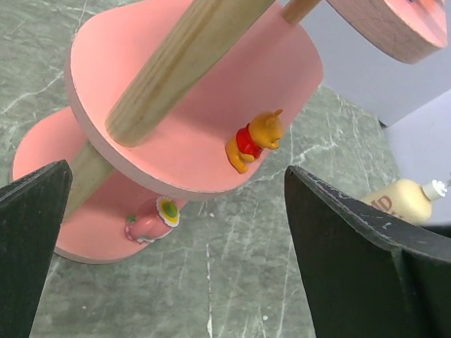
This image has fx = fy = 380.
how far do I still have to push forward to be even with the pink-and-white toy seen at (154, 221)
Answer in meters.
0.080 meters.
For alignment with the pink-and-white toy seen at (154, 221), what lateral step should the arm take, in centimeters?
Left 3.0 centimeters.
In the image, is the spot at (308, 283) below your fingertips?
Yes.
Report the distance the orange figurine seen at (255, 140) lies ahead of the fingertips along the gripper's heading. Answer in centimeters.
8.9 centimeters.
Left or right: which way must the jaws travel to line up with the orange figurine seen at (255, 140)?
Right.
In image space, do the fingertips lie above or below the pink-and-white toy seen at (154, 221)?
Above.
